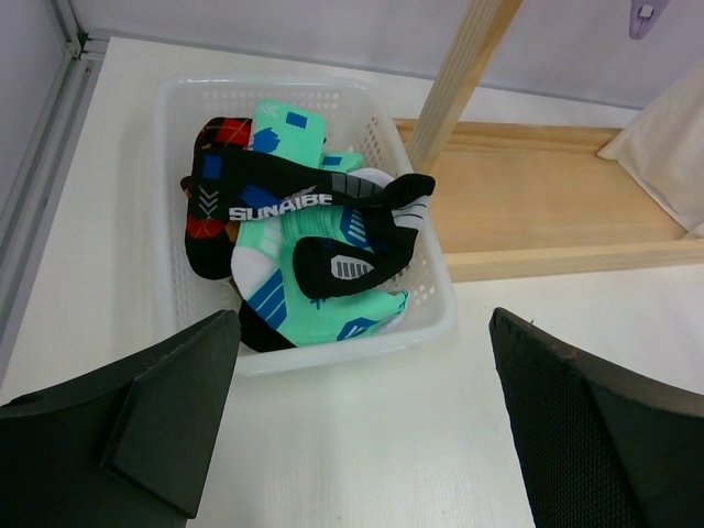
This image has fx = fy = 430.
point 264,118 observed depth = 47 centimeters
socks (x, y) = 314,248
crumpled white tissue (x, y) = crumpled white tissue not visible
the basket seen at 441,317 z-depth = 40 centimeters
